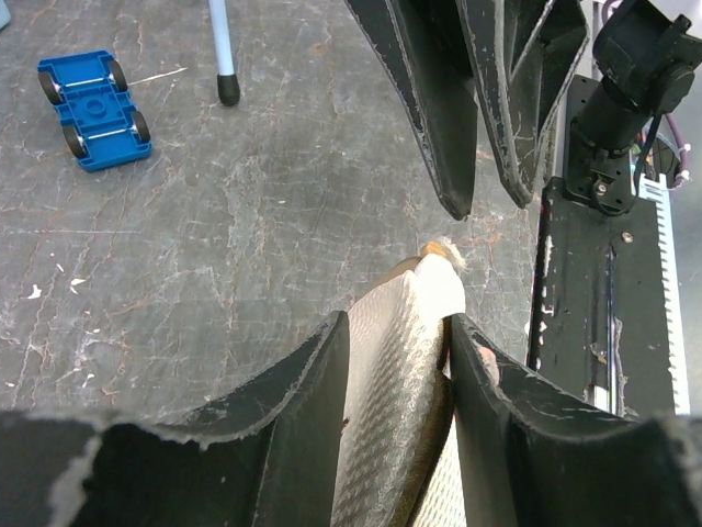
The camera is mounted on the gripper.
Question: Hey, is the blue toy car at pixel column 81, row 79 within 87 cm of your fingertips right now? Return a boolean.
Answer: true

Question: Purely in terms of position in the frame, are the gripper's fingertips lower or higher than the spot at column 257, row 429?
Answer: higher

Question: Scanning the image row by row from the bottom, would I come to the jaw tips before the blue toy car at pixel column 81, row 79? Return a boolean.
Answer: true

